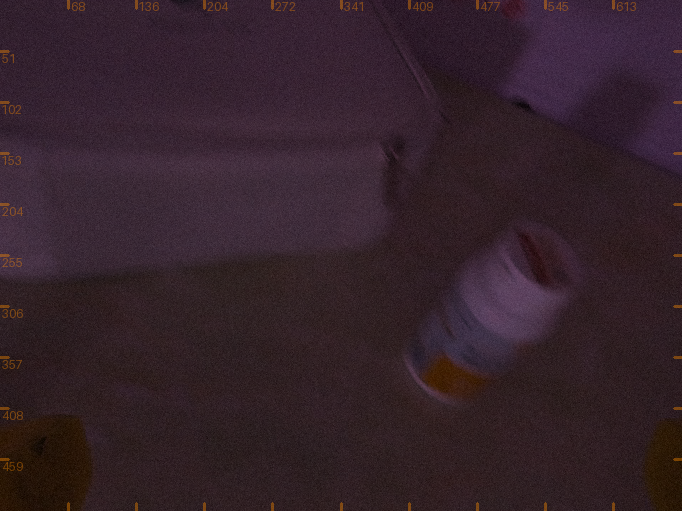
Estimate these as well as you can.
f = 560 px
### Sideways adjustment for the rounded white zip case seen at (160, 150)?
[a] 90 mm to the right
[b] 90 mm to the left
b

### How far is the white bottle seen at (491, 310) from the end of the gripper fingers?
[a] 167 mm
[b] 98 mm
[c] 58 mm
a

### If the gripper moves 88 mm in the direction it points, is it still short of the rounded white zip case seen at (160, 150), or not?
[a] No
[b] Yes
b

